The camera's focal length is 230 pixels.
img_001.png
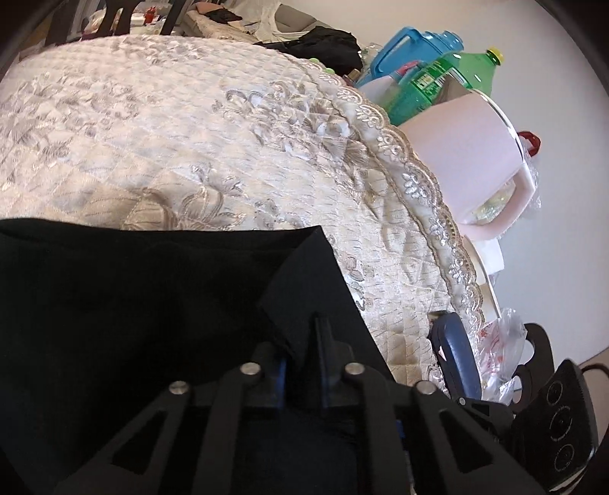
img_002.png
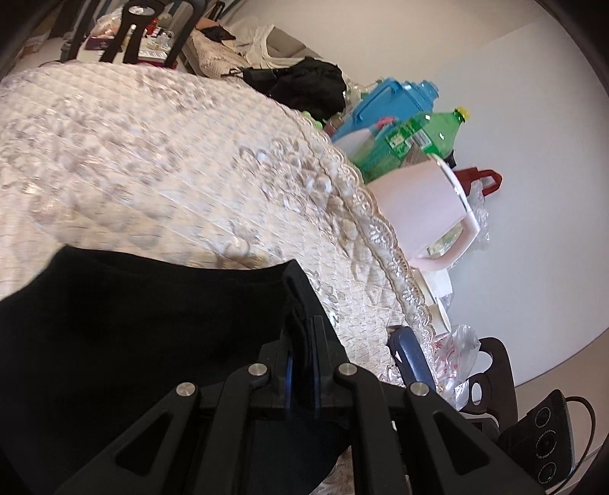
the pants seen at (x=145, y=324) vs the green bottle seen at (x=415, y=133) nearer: The pants.
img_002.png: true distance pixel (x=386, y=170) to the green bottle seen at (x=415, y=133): 91 mm.
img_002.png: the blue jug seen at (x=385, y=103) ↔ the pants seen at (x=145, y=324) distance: 644 mm.
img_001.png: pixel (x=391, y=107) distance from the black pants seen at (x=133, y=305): 414 mm.
